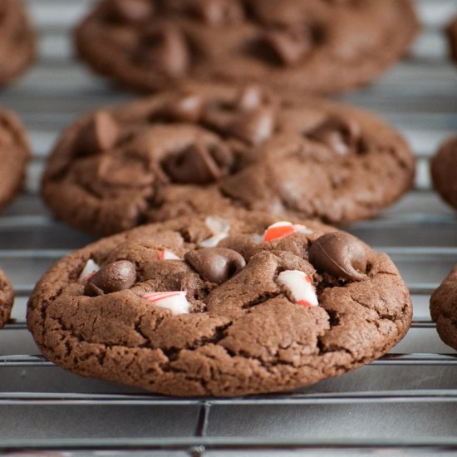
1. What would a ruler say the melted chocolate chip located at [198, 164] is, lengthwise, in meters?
0.016 metres
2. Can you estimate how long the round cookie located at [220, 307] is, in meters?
0.072 metres
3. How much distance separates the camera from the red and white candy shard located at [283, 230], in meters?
0.235 metres
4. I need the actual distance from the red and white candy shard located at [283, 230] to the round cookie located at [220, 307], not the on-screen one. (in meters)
0.028 metres
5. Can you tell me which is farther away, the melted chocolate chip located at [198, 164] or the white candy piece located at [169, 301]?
the melted chocolate chip
